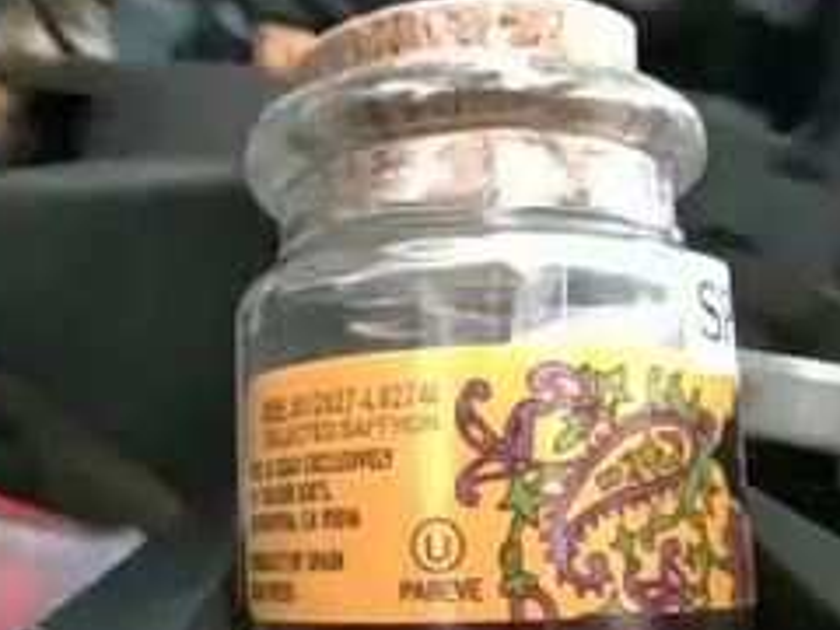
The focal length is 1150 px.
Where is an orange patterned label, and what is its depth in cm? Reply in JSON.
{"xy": [488, 484], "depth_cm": 8.0}
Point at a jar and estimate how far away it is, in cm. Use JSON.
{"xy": [495, 582], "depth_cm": 7.9}
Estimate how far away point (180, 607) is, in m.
0.080
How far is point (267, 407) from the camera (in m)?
0.091
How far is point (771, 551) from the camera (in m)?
0.090
